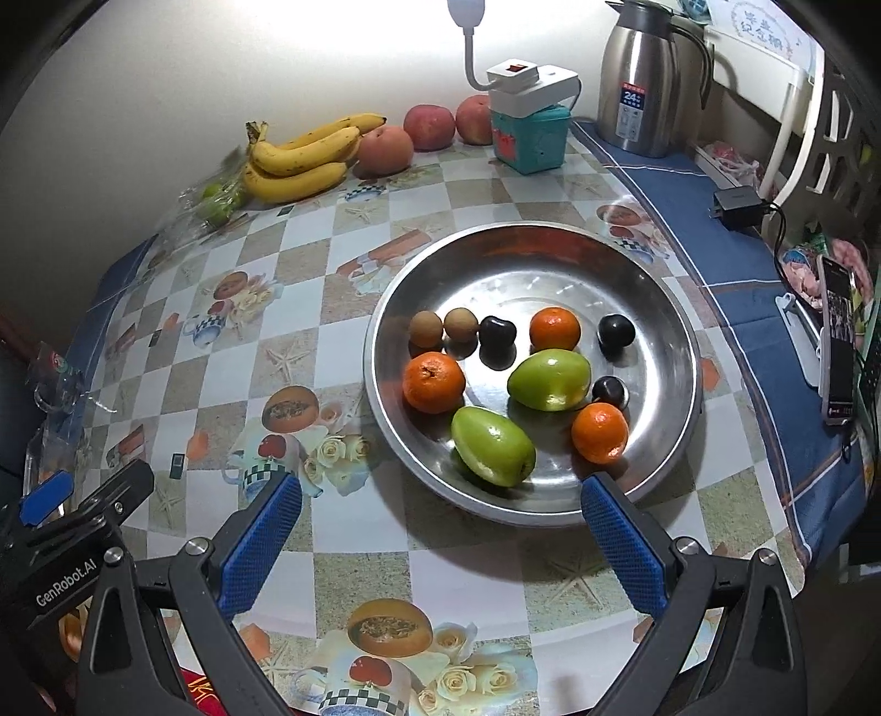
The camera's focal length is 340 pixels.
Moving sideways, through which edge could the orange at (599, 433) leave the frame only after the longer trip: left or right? left
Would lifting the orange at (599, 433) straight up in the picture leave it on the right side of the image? yes
